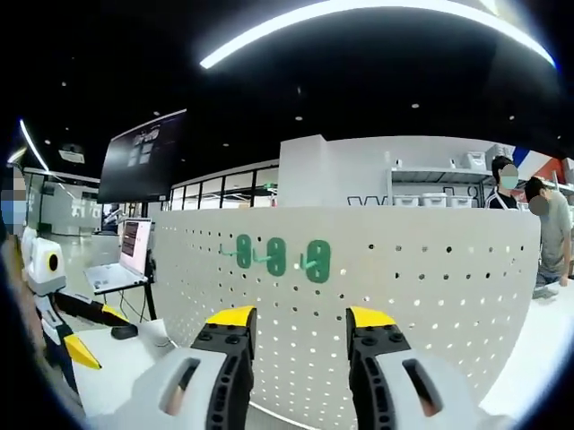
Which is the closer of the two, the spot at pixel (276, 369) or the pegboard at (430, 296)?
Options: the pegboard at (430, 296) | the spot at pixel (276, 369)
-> the pegboard at (430, 296)
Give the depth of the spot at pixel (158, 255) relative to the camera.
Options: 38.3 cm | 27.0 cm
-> 38.3 cm
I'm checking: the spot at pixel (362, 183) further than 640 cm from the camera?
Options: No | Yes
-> No
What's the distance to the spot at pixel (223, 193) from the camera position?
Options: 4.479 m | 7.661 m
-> 4.479 m
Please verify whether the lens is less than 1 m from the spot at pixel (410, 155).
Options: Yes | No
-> No
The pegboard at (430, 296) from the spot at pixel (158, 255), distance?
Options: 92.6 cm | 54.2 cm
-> 54.2 cm
